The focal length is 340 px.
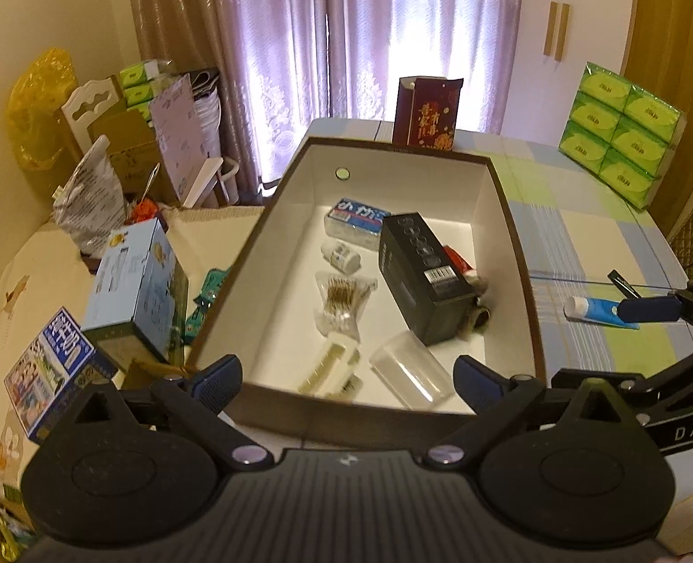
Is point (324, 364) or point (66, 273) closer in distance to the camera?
point (324, 364)

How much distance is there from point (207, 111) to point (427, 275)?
4.284ft

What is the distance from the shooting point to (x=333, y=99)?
1.353m

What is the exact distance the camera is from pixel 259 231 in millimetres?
291

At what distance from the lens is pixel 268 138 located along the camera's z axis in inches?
59.90

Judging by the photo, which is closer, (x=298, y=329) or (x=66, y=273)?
(x=298, y=329)

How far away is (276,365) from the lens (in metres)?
0.317

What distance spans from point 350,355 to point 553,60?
1.116m

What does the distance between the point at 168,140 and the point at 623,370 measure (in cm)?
122.0

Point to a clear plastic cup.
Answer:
(412,372)

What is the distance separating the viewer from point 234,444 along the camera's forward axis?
6.3 cm

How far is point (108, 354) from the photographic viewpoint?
46.9 centimetres

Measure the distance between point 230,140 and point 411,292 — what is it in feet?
4.851

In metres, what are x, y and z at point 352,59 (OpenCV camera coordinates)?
(0.023, -0.948, 1.209)

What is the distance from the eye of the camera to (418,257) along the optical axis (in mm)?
306

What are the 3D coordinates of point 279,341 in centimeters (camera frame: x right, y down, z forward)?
(-6.8, 6.1, 33.4)

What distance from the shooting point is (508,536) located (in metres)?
0.037

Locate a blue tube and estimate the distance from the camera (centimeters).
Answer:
(598, 310), 33.1 centimeters

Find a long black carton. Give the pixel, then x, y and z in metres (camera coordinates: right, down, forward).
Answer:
(423, 277), at (0.067, -0.003, 0.290)

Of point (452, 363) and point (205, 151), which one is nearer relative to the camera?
point (452, 363)
